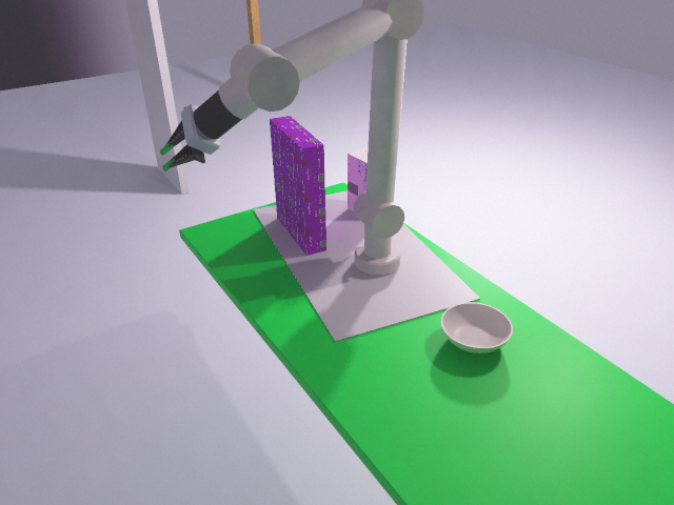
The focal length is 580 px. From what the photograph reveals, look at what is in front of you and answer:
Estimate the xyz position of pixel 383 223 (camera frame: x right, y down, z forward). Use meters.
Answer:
(0.104, -0.064, 1.272)

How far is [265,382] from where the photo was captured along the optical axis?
2.03m

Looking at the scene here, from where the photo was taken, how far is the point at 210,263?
139.9cm

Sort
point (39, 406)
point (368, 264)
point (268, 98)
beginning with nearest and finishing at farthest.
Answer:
1. point (268, 98)
2. point (368, 264)
3. point (39, 406)

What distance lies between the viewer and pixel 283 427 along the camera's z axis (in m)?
1.86

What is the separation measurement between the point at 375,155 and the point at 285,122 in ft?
0.99

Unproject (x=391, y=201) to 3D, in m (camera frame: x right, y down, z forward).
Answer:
(0.120, -0.113, 1.271)

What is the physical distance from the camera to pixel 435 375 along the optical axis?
1.07 metres

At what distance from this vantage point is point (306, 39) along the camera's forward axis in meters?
0.93

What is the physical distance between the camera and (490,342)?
1.14m

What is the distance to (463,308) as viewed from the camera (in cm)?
119.1

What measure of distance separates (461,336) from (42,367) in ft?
5.37

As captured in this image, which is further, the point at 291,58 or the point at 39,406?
the point at 39,406

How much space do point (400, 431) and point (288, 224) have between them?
690mm

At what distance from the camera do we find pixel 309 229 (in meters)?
1.38

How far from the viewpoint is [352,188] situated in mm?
1567

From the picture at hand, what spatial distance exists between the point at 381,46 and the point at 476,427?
714 millimetres

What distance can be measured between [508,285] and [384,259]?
1.32 metres

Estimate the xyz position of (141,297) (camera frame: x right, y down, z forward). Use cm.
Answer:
(-81.8, 18.8, 245.3)

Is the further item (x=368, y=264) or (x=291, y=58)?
(x=368, y=264)

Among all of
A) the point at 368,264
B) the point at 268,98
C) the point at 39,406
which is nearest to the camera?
the point at 268,98

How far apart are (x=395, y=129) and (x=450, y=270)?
0.37m
